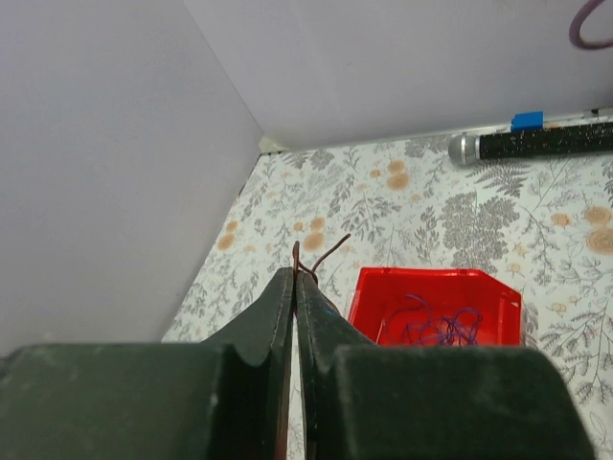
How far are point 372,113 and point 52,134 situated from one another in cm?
55.3

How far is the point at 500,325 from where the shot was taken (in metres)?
0.400

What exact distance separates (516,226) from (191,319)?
0.541 metres

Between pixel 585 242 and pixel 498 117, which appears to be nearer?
pixel 585 242

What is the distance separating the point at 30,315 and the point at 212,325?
0.261 m

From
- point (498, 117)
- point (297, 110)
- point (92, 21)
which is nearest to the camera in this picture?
point (92, 21)

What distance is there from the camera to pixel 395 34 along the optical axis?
61.0 centimetres

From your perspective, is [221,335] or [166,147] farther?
[166,147]

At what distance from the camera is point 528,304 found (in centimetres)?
44.2

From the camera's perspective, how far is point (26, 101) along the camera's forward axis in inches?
19.23

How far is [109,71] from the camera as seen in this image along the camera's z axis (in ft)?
1.929

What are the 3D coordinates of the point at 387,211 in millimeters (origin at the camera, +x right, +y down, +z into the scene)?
(147, -37, 626)

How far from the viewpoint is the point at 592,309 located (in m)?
0.411

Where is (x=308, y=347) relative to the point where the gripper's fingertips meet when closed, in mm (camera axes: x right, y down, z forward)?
(3, 5, -73)

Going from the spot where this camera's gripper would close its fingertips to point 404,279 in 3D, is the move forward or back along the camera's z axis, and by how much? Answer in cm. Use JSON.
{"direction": "forward", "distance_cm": 30.6}

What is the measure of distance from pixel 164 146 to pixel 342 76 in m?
0.356

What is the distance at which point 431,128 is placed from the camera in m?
0.731

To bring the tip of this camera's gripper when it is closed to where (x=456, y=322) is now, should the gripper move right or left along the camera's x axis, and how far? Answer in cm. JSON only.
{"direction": "right", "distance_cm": 19.6}

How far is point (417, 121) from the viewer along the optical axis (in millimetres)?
728

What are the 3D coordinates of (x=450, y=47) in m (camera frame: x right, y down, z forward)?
(0.243, -0.297, 0.595)

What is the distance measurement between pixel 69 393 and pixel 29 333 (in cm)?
58.3

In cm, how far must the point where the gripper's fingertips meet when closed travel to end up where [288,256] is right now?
51.1

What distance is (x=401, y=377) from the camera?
1.28 inches

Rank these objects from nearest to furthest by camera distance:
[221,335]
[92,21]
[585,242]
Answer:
1. [221,335]
2. [585,242]
3. [92,21]

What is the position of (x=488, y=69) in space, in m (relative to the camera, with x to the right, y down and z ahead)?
(0.308, -0.267, 0.605)

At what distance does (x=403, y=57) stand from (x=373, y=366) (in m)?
0.700

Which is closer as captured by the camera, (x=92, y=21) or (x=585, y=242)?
(x=585, y=242)
